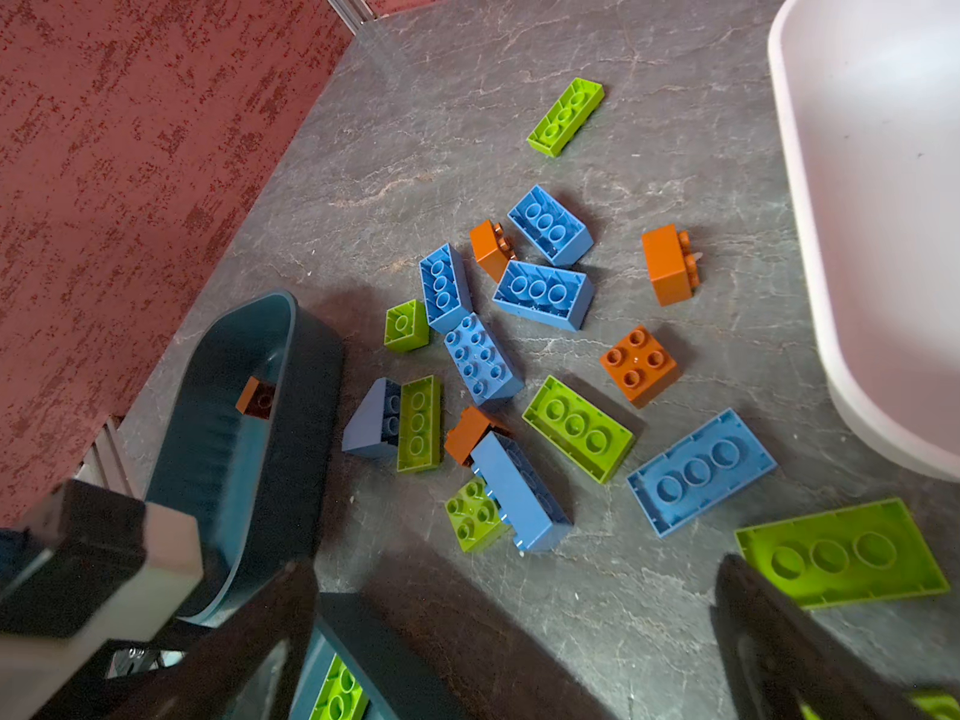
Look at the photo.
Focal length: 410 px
Is my end effector aligned on the green brick at x=569, y=420 inside 3 centimetres?
no
Relative to the gripper, is the blue brick at x=718, y=458 on the left?
no
Project the fingertip-to-blue brick at x=718, y=458 vector onto the approach axis: how long is it? A rough figure will do.
Approximately 10 centimetres.
How far laterally do the gripper fingers have to travel to be aligned with the white tub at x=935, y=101? A rough figure will do.
Something like 23 centimetres to the right.
How far forward must the end effector still travel before its fingertips draw level with the green brick at x=569, y=420? A rough figure will do.
Roughly 14 centimetres.
How far in the gripper's pointing direction does the white tub lie beyond the fingertips? A rough figure will do.
Close to 18 centimetres.
